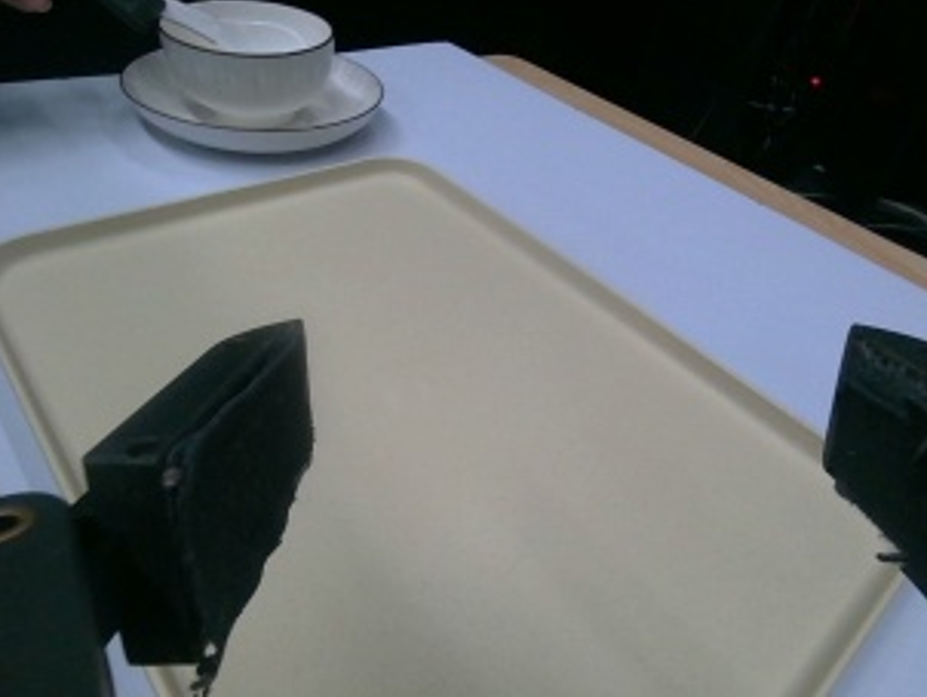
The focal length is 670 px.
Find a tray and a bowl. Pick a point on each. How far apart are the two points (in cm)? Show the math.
Tray: pixel (572, 532), depth ≈ 25.5 cm
Bowl: pixel (253, 75), depth ≈ 42.4 cm
Gap across the image ≈ 30.3 cm
Depth gap = 42.4 − 25.5 = 16.9 cm
Distance = √(gap across the image² + depth gap²) = √(30.3² + 16.9²) = 34.7 cm
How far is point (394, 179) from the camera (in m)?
0.45
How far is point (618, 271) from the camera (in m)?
0.41
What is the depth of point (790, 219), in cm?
50.3
